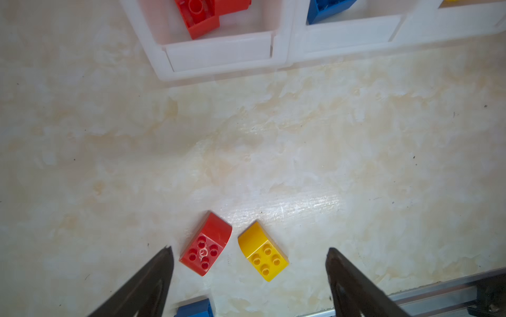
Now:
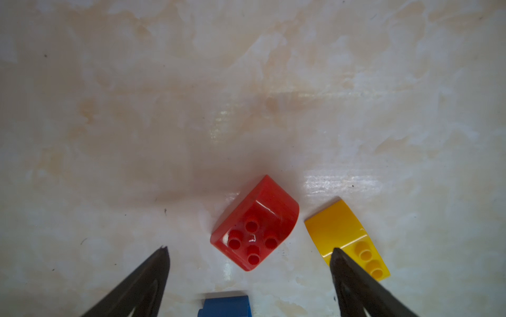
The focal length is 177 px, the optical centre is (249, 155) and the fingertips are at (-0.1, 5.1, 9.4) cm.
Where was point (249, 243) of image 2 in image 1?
[201, 255]
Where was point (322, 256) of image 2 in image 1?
[247, 258]
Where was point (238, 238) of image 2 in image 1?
[194, 253]
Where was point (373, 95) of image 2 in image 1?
[261, 163]
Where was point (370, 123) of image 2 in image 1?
[263, 177]
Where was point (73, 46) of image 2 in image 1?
[92, 153]
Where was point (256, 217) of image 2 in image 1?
[204, 238]
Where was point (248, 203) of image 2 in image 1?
[201, 230]
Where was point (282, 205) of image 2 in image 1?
[220, 229]
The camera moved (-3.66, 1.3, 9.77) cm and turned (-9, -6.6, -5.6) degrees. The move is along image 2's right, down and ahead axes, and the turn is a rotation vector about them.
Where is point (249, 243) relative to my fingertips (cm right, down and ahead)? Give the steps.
Same point in image 1: (201, 255)
Lens distortion: small
With the camera's turn undone = (201, 255) rotated by (9, 6.6, 5.6) degrees = (218, 215)
Shift in x = 218 - 249 = -31 px
Pixels from centre = 218 - 249 = -31 px
Depth = (focal length · move right - pixels from centre · move ahead) / shift = (177 · (-3.66) - (-31) · 9.77) / (-31) = (-647.82 - (-302.87)) / (-31) = -344.95 / (-31) = 11.1 cm
Right of the camera ≈ 0.0 cm
Down from the camera ≈ 5.1 cm
From the fingertips = (right, down, depth) - fingertips = (0.0, 5.1, 11.1) - (-0.1, 5.1, 9.4) = (0.1, 0.0, 1.7) cm
If I closed now, would that point be between the fingertips? maybe
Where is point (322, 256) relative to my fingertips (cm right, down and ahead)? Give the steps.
Same point in image 1: (247, 258)
Lens distortion: small
With the camera's turn undone = (247, 258) rotated by (9, 6.6, 5.6) degrees = (259, 224)
Shift in x = 259 - 322 = -63 px
Pixels from centre = 259 - 249 = 10 px
Depth = (focal length · move right - pixels from centre · move ahead) / shift = (177 · (-3.66) - 10 · 9.77) / (-63) = (-647.82 - 97.7) / (-63) = -745.52 / (-63) = 11.8 cm
Right of the camera ≈ 4.9 cm
Down from the camera ≈ 6.3 cm
From the fingertips = (right, down, depth) - fingertips = (4.9, 6.3, 11.8) - (-0.1, 5.1, 9.4) = (5.0, 1.2, 2.4) cm
If I closed now, would that point be between the fingertips? no
